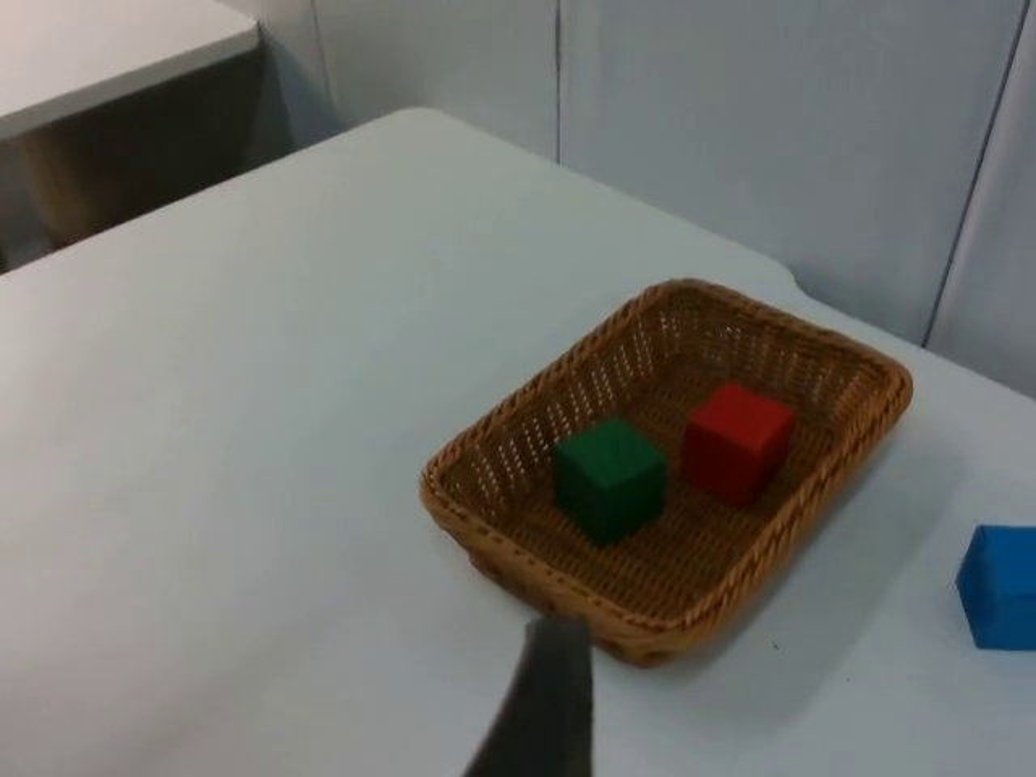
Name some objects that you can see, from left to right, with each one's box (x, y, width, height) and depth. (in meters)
1. brown wicker basket: [421, 280, 490, 385]; 0.567 m
2. green cube: [552, 418, 115, 128]; 0.567 m
3. red cube: [681, 382, 115, 125]; 0.593 m
4. blue cube: [957, 526, 79, 125]; 0.528 m

